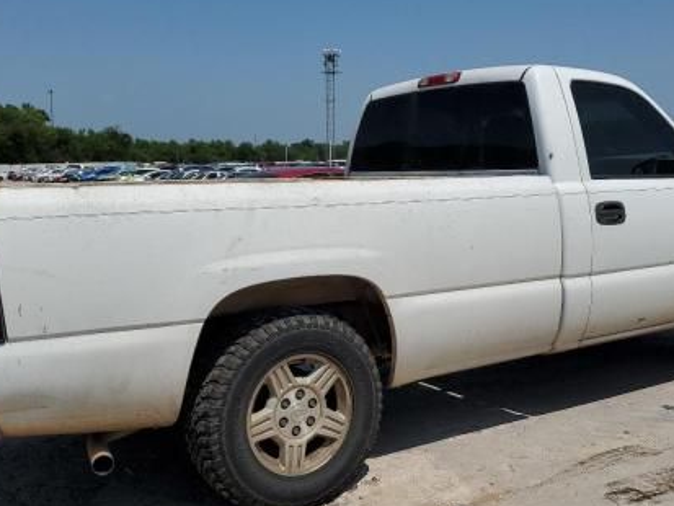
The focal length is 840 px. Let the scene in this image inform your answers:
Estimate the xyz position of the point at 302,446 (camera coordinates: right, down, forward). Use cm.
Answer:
(-15, 83, 356)

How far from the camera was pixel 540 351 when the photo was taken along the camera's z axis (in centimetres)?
442

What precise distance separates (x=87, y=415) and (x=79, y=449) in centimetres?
156

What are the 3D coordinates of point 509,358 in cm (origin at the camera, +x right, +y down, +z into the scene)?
(90, 55, 430)

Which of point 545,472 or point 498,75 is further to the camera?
point 498,75

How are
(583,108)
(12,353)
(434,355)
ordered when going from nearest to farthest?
(12,353)
(434,355)
(583,108)

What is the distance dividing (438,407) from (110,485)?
6.60 ft

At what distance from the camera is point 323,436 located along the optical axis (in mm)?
3654

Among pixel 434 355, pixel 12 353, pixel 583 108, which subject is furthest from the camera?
pixel 583 108

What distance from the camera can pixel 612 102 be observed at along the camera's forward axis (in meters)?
4.85

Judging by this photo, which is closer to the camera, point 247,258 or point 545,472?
point 247,258

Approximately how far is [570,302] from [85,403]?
8.23 ft

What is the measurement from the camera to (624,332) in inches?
188

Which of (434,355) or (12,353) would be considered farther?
(434,355)

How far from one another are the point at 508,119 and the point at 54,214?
8.65 ft

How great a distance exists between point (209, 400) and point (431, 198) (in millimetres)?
1349

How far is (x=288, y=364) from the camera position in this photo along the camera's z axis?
3516 millimetres

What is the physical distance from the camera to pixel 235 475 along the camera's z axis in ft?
11.0

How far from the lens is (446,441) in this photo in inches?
175

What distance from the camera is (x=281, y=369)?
3.49 m

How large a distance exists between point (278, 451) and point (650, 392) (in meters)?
2.85

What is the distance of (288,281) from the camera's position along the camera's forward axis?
353 centimetres

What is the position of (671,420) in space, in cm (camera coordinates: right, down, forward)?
(193, 96, 472)
